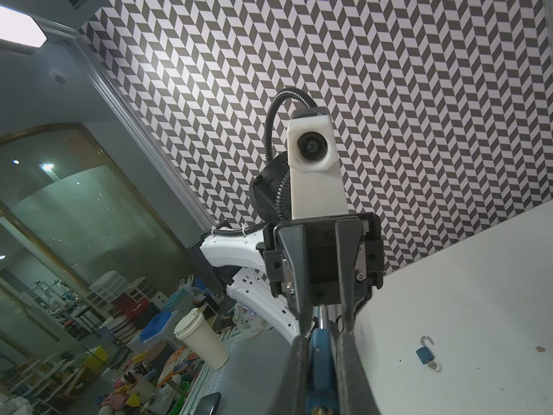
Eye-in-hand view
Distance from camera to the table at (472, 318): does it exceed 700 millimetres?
Nope.

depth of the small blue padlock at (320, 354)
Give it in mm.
The depth of the small blue padlock at (320, 354) is 76 millimetres.

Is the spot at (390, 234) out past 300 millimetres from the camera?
Yep.

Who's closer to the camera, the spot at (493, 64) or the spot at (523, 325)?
Out of the spot at (493, 64) and the spot at (523, 325), closest to the camera is the spot at (523, 325).

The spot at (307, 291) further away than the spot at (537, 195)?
Nope.

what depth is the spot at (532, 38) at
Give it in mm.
Relative to the camera, the spot at (532, 38) sits at a depth of 453 millimetres.

